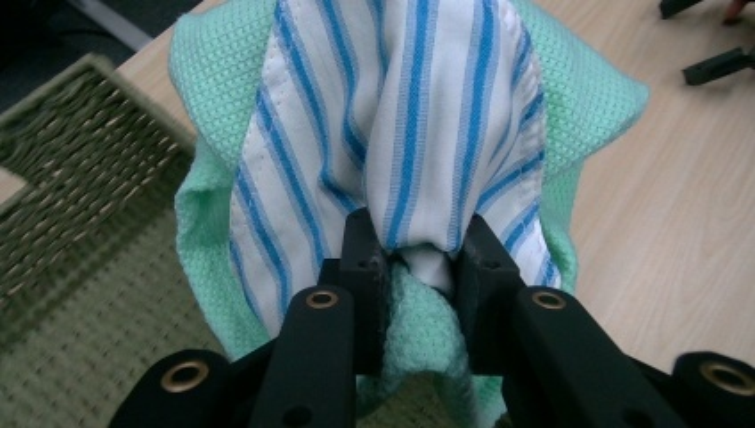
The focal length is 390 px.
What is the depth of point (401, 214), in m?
0.085
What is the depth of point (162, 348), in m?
0.279
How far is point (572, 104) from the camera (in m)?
0.103
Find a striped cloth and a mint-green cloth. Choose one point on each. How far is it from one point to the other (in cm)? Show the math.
Striped cloth: at (397, 123), depth ≈ 8.3 cm
Mint-green cloth: at (595, 98), depth ≈ 11.0 cm
Difference in the image plane ≈ 6.0 cm
Depth difference = 11.0 − 8.3 = 2.7 cm
Distance = √(difference in the image plane² + depth difference²) = √(6.0² + 2.7²) = 6.6 cm
